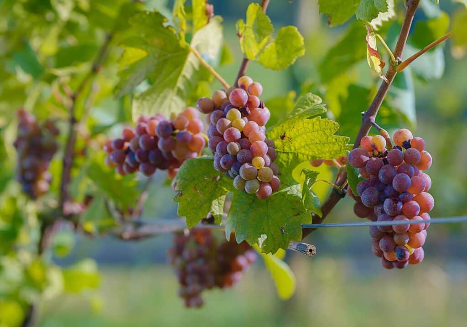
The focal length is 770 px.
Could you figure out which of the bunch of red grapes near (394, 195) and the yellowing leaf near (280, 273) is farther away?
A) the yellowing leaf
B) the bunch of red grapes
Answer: A
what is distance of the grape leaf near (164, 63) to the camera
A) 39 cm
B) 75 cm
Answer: B
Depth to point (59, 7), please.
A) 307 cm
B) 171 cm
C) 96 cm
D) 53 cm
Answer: C
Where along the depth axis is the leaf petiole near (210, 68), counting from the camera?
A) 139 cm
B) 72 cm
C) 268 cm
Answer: B
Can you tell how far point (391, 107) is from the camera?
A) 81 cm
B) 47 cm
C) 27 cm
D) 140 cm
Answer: A
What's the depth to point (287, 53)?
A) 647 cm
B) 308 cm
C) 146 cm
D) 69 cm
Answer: D
